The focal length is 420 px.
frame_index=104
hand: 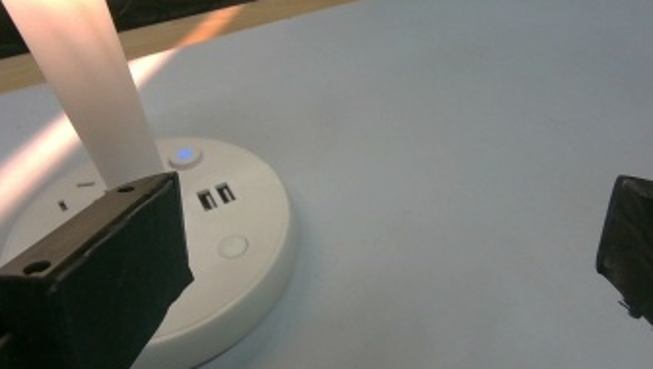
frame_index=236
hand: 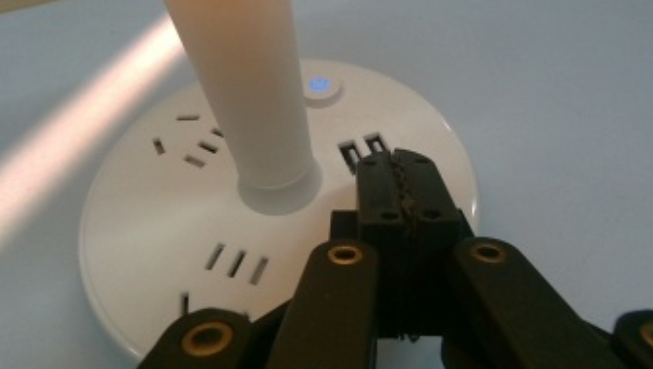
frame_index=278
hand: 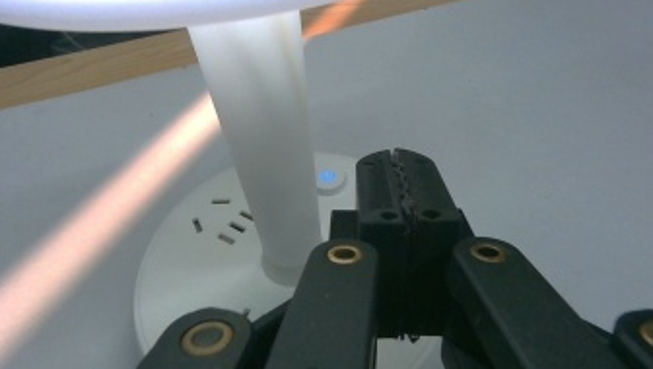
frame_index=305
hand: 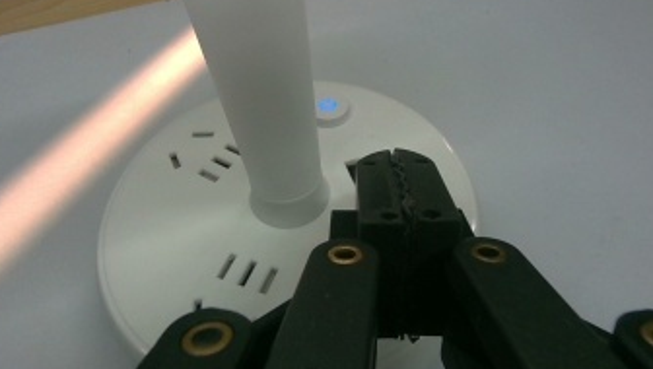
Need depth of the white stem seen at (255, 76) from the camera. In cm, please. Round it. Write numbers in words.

nine centimetres

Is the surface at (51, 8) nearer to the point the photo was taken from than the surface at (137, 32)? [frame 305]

no

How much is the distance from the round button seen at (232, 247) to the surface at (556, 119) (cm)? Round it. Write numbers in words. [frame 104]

twenty-four centimetres

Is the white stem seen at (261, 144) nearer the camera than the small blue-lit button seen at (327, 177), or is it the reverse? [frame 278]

the white stem

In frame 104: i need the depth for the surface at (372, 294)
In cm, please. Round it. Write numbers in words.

nineteen centimetres

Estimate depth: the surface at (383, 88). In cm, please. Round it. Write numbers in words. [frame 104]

thirty-one centimetres

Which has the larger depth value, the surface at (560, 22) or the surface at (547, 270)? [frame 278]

the surface at (560, 22)

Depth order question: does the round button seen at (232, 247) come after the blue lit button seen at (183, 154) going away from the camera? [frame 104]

no

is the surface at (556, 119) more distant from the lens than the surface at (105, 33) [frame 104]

yes

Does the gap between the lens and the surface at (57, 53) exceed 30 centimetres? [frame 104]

no

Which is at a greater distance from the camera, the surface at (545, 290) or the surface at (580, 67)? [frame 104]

the surface at (580, 67)

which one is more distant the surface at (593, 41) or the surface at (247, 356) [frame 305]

the surface at (593, 41)

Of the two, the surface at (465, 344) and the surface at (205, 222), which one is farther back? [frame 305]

the surface at (205, 222)

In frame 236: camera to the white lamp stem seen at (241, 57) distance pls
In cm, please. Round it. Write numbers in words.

eight centimetres

